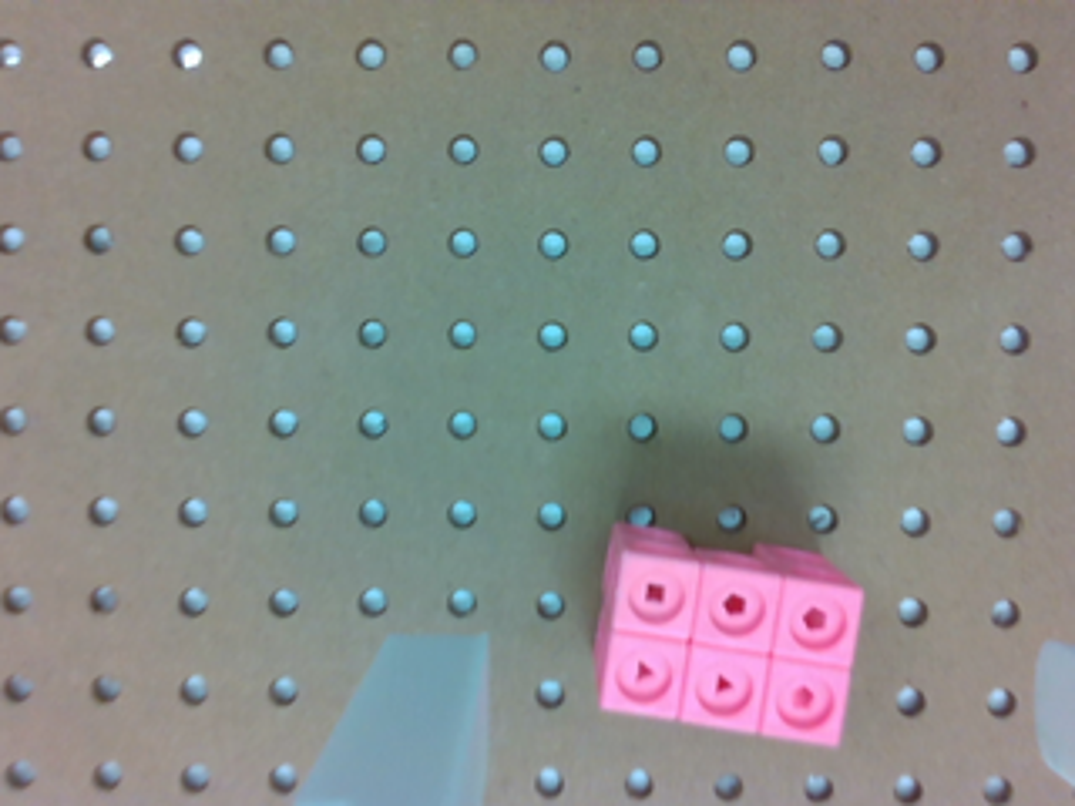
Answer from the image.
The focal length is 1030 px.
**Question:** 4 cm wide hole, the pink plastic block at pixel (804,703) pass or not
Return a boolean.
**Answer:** True

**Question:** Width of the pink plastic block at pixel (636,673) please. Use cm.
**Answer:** 2.0

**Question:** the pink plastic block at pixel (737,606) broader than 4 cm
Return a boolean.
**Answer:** False

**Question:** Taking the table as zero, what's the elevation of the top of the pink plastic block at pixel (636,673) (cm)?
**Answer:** 3.9

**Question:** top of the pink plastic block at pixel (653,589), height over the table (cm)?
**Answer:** 3.9

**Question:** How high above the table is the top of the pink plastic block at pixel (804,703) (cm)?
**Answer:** 3.8

